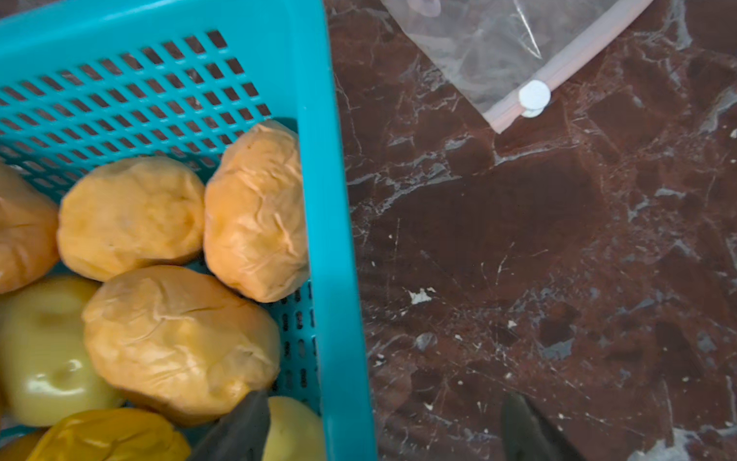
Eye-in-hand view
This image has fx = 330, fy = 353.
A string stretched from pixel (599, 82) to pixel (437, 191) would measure 0.12 meters.
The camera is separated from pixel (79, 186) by 0.18 meters.
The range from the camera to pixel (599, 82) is 0.19 meters.
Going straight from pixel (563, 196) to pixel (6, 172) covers 0.30 meters.
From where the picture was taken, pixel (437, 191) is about 0.20 meters away.
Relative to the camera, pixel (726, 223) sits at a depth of 0.17 meters.
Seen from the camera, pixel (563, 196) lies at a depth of 0.19 meters.
